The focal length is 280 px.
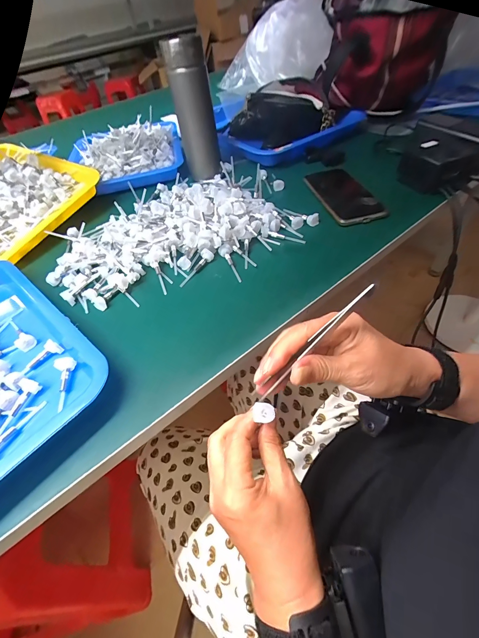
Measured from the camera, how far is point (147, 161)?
598 mm

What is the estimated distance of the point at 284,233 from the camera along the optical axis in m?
0.427

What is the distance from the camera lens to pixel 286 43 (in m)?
0.677

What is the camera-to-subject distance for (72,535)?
77.2 centimetres

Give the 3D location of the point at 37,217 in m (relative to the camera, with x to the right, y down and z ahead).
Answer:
(-0.337, -0.170, 0.474)

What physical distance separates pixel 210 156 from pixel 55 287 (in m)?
0.361

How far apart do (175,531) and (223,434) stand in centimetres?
26.8

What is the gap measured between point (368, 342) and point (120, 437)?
23.8 centimetres

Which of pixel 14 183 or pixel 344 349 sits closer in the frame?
pixel 344 349

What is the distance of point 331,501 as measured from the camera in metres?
0.316

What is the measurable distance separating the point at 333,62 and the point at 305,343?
0.648 metres

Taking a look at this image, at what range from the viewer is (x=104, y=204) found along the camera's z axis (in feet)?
1.856

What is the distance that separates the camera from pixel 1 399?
0.923 ft

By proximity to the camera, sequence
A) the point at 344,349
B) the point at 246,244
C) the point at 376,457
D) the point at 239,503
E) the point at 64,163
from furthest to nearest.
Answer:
the point at 64,163, the point at 246,244, the point at 376,457, the point at 344,349, the point at 239,503

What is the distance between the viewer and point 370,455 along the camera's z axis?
0.324m

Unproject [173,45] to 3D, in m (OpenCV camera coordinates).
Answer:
(-0.098, -0.405, 0.420)

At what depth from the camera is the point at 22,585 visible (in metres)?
0.446

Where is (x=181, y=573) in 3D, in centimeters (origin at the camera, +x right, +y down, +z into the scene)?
(-8.0, 35.1, 39.0)

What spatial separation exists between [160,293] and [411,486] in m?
0.342

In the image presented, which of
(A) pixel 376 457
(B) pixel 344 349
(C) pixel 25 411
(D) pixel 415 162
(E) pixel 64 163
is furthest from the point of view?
(E) pixel 64 163

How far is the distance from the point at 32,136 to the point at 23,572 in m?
0.901

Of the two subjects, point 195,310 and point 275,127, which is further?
point 275,127

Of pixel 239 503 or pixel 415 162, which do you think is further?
pixel 415 162
